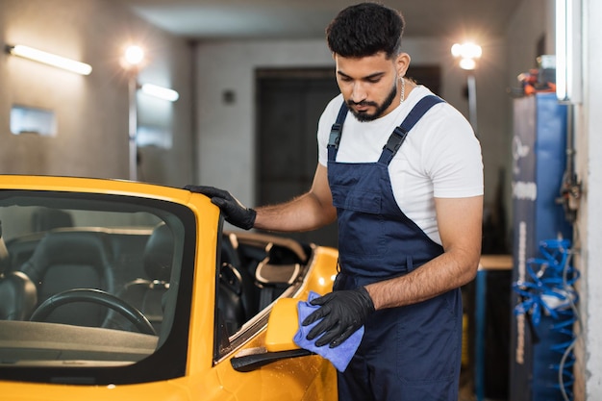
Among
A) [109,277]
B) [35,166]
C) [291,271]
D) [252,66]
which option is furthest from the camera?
[252,66]

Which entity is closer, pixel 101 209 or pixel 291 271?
pixel 101 209

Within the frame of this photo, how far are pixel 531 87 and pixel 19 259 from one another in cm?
248

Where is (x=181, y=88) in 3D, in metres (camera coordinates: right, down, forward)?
(-1.73, -1.62, 11.35)

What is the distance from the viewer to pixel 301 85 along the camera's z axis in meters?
11.9

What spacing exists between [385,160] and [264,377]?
634 mm

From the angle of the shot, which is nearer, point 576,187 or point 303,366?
point 303,366

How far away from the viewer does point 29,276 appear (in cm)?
225

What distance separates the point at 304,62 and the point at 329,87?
1.77ft

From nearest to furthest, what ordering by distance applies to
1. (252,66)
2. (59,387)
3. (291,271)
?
(59,387) < (291,271) < (252,66)

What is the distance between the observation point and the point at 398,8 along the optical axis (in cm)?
912

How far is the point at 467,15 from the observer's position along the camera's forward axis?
955cm

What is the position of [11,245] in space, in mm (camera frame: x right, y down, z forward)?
(-987, 154, 2670)

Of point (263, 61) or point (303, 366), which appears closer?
point (303, 366)

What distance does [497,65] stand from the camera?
11.0 meters

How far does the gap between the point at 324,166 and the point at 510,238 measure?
6.62 meters

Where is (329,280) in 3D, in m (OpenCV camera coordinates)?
(0.10, 0.29, 2.89)

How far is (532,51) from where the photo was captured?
290 inches

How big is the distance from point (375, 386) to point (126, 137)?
24.1 feet

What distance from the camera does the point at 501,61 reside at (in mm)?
10977

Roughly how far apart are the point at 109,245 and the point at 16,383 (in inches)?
45.7

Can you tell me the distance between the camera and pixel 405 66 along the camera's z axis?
2.04 meters

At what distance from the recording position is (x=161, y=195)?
1858mm
